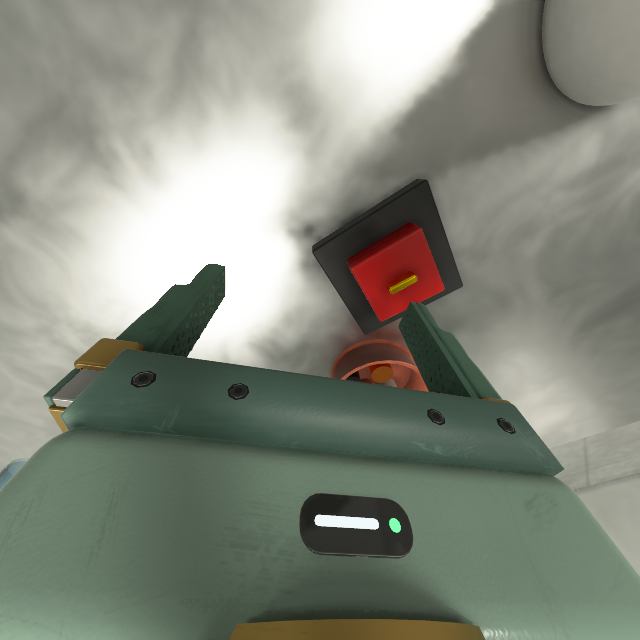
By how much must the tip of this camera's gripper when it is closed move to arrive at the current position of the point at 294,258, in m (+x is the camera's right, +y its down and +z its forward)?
(-0.020, -0.037, 0.051)

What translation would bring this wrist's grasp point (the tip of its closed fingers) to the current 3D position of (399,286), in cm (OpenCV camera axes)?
(5.4, -0.9, 1.4)

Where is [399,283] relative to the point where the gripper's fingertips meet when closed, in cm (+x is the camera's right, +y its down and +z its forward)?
(5.4, -1.1, 1.4)

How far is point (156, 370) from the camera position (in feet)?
0.190

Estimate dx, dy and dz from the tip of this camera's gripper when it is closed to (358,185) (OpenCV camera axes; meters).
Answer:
(0.028, -0.083, 0.025)

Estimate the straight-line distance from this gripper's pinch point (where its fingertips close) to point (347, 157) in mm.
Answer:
101

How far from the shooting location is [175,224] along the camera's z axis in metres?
0.187

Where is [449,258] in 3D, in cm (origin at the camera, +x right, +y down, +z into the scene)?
(9.8, -4.7, 18.8)

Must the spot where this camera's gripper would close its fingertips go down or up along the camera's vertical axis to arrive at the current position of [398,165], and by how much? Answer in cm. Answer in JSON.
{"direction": "up", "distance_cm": 9.4}

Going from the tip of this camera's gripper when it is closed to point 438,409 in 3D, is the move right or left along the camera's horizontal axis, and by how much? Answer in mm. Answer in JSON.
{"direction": "right", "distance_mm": 33}

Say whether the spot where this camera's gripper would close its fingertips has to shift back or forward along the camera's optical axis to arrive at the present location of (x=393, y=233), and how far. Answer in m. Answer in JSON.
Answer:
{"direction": "forward", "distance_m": 0.022}

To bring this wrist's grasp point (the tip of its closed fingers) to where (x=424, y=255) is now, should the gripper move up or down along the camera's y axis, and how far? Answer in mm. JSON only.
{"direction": "up", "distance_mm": 30}

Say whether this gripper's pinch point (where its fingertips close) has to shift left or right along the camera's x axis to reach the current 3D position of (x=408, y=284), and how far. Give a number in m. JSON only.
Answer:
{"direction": "right", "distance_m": 0.060}

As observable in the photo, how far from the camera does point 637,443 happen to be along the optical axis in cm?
185.8

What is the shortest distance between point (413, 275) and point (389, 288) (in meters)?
0.017

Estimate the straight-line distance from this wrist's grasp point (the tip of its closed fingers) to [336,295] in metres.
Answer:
0.071

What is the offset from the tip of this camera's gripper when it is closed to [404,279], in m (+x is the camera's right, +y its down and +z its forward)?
(0.057, -0.014, 0.013)

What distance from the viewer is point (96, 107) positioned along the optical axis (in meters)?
0.152
